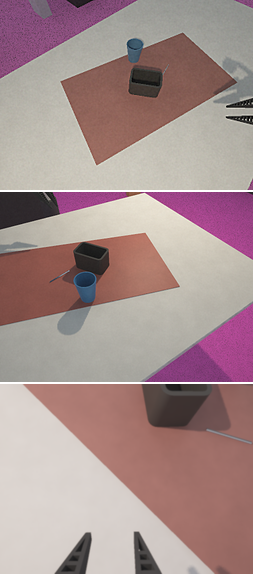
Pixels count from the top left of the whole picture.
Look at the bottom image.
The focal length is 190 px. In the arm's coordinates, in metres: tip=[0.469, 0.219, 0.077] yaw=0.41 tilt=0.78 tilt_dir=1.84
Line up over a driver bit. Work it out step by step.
Driver bit: at (228, 436)
Going straight down, the gripper lands at: (106, 538)
Offset right in the image ≈ 0.206 m
Offset up in the image ≈ 0.166 m
Image right, in the arm's axes = (cos(yaw), sin(yaw)) = (cos(0.41), sin(0.41)) = (0.917, 0.399)
Image up, in the arm's axes = (-sin(yaw), cos(yaw)) = (-0.399, 0.917)
Move = offset right × image right + offset up × image up = 0.206 × (0.917, 0.399) + 0.166 × (-0.399, 0.917) = (0.123, 0.234) m
Goal = tip + move = (0.469, 0.219) + (0.123, 0.234) = (0.592, 0.453) m
Distance to move = √(0.123² + 0.234²) = 0.264 m
Already lined up (within 0.02 m)? 0.264 ≥ 0.02, so no
